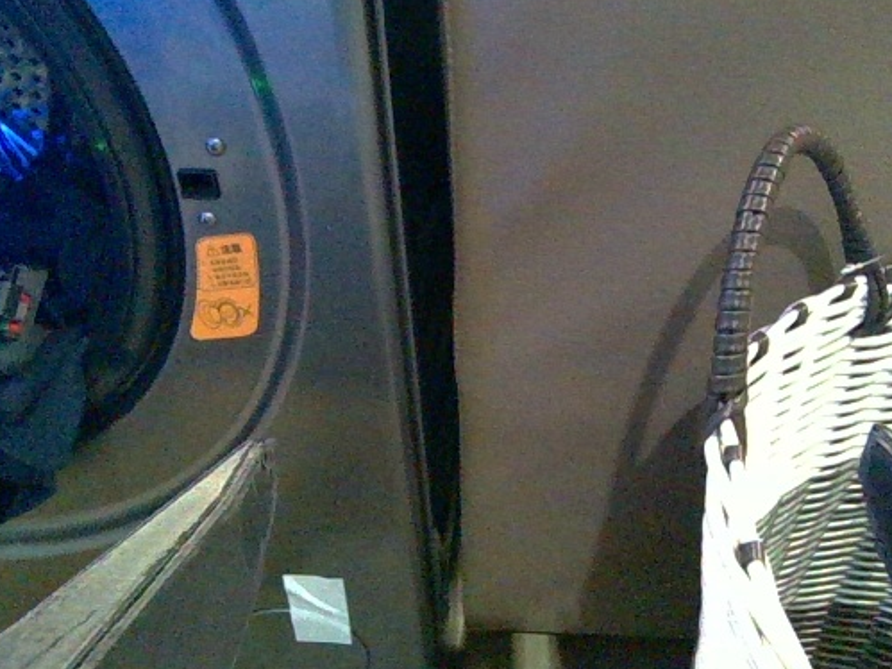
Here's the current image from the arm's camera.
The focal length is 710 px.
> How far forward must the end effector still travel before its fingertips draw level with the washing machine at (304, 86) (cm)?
21.0
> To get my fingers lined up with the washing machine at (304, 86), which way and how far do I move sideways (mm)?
left: 83
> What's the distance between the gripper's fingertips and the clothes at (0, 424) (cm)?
39.2
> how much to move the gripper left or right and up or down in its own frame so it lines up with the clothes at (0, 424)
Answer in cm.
left: 27.2, down: 18.3
